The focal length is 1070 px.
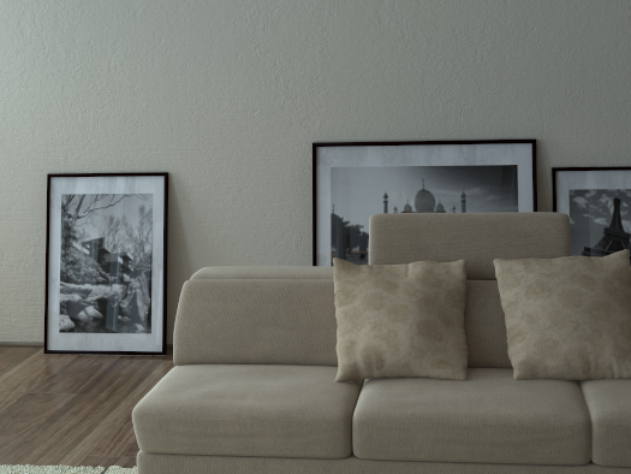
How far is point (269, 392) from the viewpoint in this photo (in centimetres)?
384

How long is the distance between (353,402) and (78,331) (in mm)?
2567

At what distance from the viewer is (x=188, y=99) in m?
5.81

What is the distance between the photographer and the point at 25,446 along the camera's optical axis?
14.8 ft

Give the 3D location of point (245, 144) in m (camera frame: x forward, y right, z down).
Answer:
(5.80, -0.38, -0.50)

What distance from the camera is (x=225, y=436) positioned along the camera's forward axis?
3.71 metres

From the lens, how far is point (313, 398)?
3770 millimetres

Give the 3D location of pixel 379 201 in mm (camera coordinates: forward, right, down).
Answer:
(5675, 339, -190)

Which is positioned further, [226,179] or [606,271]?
[226,179]

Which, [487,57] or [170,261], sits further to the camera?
[170,261]

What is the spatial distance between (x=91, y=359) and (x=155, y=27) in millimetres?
1839

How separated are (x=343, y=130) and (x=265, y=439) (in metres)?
2.40

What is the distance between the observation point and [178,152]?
586 centimetres

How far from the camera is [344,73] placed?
5661 mm

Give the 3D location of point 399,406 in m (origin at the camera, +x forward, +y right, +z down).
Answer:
(3.69, 0.29, 0.57)

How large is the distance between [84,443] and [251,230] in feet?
5.68

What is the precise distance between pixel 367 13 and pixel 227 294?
6.60ft

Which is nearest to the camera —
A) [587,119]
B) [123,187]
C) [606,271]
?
[606,271]

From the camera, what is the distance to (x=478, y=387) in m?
3.83

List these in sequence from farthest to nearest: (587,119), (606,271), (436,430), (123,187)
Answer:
(123,187), (587,119), (606,271), (436,430)

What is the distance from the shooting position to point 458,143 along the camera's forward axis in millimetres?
5612

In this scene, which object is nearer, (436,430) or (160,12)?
(436,430)

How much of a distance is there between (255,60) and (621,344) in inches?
106
